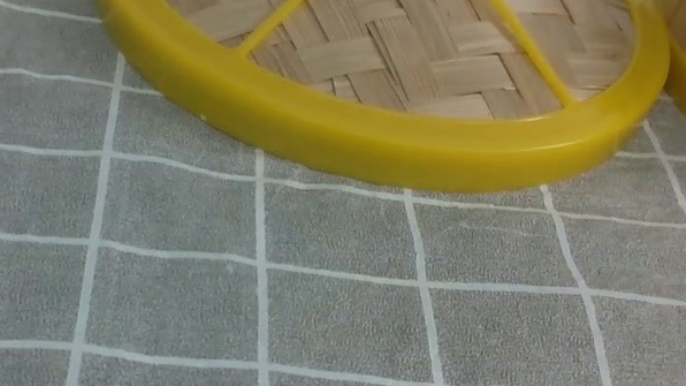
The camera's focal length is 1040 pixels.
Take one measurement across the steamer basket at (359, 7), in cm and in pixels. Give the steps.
Physical size ≈ 21.3 cm
Edges: (107, 26), (663, 26)
Apparent size = 663 - 107 = 556 px
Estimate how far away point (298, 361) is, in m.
0.275
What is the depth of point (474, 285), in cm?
30.7
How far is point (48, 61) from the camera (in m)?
0.348
